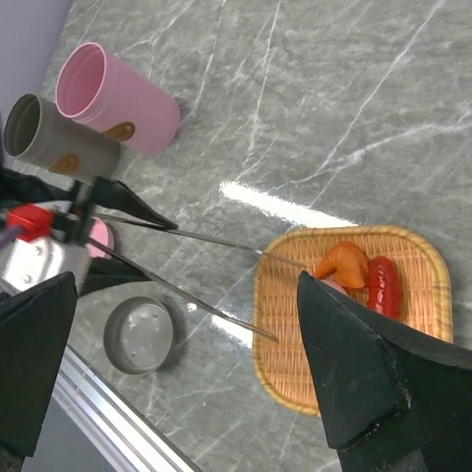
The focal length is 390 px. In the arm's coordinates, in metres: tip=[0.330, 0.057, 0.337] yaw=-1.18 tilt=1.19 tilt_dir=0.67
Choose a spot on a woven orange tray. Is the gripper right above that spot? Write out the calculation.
Woven orange tray: pixel (281, 364)
Where the gripper would land: (370, 308)
Offset right in the image ≈ -0.097 m
Offset up in the image ≈ -0.062 m
Image right, in the arm's axes = (cos(yaw), sin(yaw)) = (cos(-1.18), sin(-1.18)) = (0.381, -0.925)
Image up, in the arm's axes = (-sin(yaw), cos(yaw)) = (0.925, 0.381)
Move = offset right × image right + offset up × image up = -0.097 × (0.381, -0.925) + (-0.062) × (0.925, 0.381) = (-0.094, 0.066) m
New position = tip + move = (0.330, 0.057) + (-0.094, 0.066) = (0.236, 0.123) m
Distance to move = √((-0.094)² + 0.066²) = 0.115 m
Lined up (within 0.02 m)? 0.115 ≥ 0.02, so no
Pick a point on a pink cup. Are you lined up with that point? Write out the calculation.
Pink cup: pixel (102, 92)
Where the gripper would land: (370, 308)
Offset right in the image ≈ -0.264 m
Offset up in the image ≈ 0.270 m
Image right, in the arm's axes = (cos(yaw), sin(yaw)) = (cos(-1.18), sin(-1.18)) = (0.381, -0.925)
Image up, in the arm's axes = (-sin(yaw), cos(yaw)) = (0.925, 0.381)
Move = offset right × image right + offset up × image up = -0.264 × (0.381, -0.925) + 0.270 × (0.925, 0.381) = (0.149, 0.347) m
New position = tip + move = (0.330, 0.057) + (0.149, 0.347) = (0.479, 0.404) m
Distance to move = √(0.149² + 0.347²) = 0.378 m
Lined up (within 0.02 m)? 0.378 ≥ 0.02, so no
